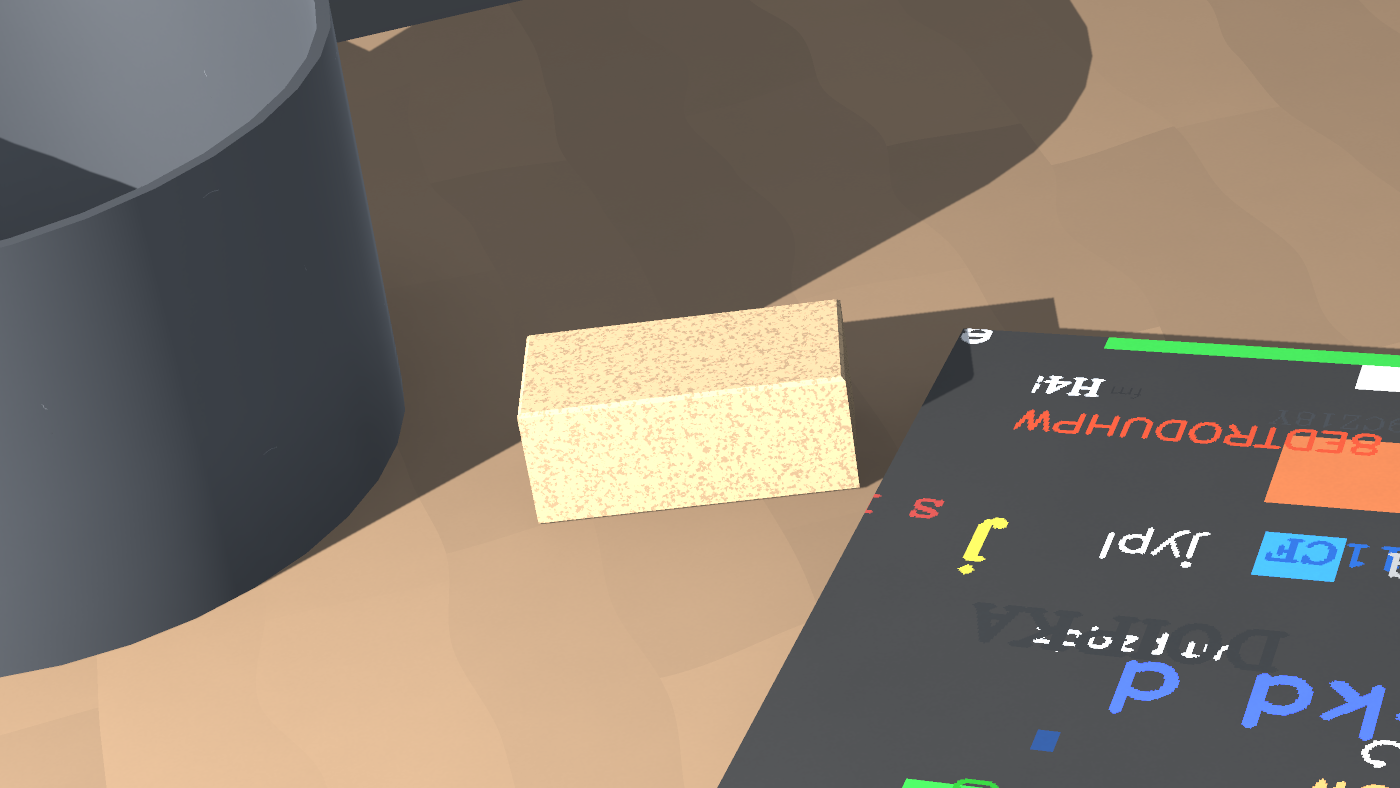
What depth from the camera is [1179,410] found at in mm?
603

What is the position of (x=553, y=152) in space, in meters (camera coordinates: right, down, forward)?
(-0.038, -0.063, 0.772)

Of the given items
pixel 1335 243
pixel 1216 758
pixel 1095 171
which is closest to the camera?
pixel 1216 758

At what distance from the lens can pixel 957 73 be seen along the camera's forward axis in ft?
2.554

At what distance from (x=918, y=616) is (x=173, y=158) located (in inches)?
9.99

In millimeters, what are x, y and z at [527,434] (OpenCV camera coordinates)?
(-36, 8, 609)

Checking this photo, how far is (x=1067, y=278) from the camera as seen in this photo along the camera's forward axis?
67.9cm

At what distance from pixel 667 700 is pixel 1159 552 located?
3.84 inches

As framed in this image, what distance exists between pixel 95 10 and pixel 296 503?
5.98 inches

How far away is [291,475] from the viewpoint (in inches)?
24.23

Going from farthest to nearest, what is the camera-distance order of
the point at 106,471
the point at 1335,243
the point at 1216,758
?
1. the point at 1335,243
2. the point at 106,471
3. the point at 1216,758

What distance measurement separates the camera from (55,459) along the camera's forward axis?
1.900 ft

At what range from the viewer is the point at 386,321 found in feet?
2.154

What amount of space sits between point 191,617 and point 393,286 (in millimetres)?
137

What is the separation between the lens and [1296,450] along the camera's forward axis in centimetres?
58.4

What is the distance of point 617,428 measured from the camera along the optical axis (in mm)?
608

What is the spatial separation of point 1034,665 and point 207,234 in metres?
0.182

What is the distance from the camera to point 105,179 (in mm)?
724

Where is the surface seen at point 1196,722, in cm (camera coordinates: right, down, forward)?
(8.7, 5.7, 51.7)

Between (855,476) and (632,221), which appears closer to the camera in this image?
(855,476)

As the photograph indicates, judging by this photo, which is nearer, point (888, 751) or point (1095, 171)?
point (888, 751)

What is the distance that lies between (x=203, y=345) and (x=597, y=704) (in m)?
0.107

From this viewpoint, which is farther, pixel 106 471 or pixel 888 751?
pixel 106 471
